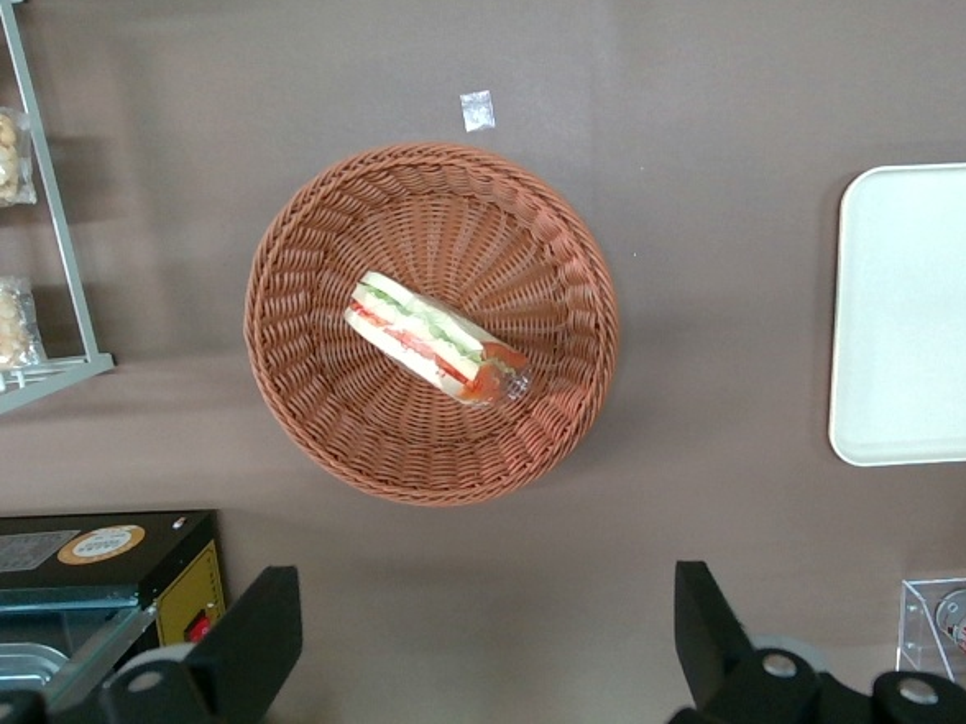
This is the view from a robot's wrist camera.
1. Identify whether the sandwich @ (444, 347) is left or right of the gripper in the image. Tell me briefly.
To reach the sandwich @ (444, 347), the hand has to go left.
